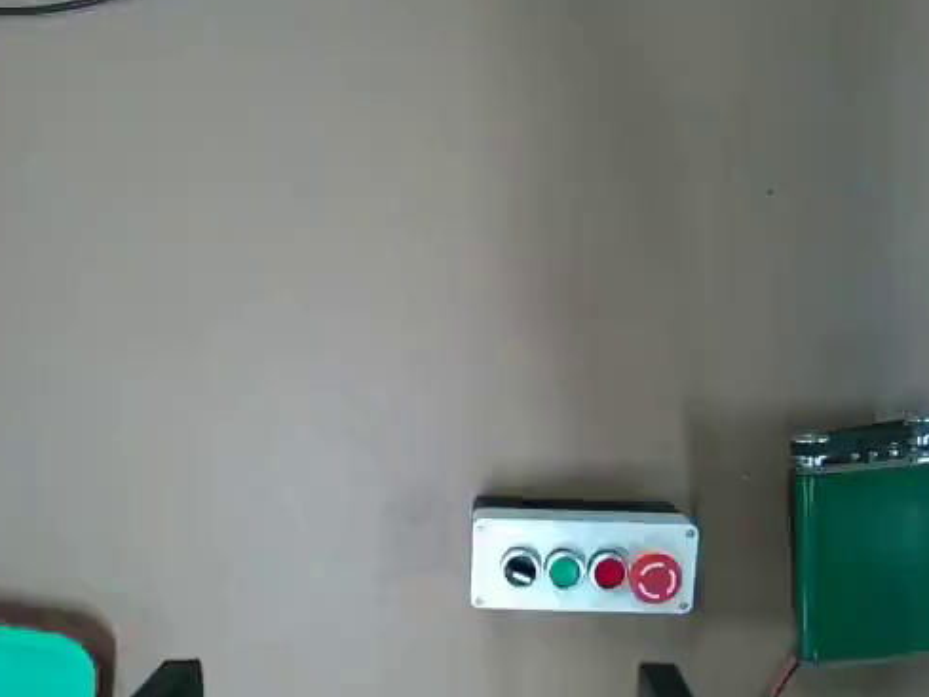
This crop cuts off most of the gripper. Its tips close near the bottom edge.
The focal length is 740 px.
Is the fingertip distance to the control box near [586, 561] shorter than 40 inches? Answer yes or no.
Yes.
